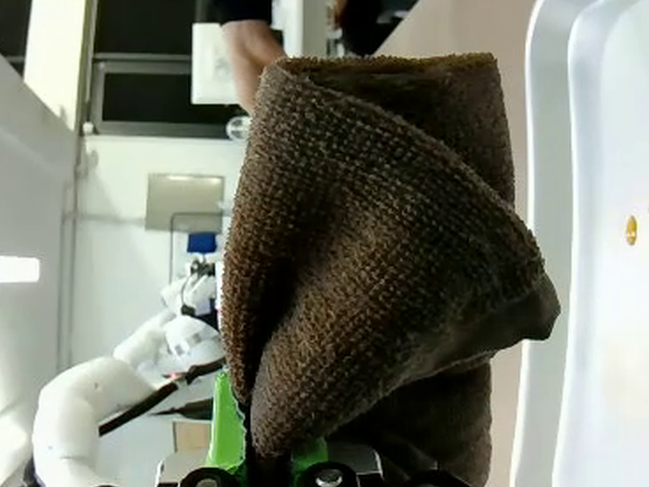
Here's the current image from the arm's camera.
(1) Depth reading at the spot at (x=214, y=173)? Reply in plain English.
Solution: Its depth is about 5.53 m.
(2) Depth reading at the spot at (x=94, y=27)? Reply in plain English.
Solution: Its depth is about 5.22 m.
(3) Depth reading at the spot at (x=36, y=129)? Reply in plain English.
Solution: Its depth is about 4.47 m.
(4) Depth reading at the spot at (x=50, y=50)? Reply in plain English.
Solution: Its depth is about 4.97 m.
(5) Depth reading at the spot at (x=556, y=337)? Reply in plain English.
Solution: Its depth is about 0.39 m.
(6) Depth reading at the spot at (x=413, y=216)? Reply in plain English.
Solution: Its depth is about 0.11 m.
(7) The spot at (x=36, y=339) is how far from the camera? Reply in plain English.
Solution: Roughly 4.56 m from the viewpoint.
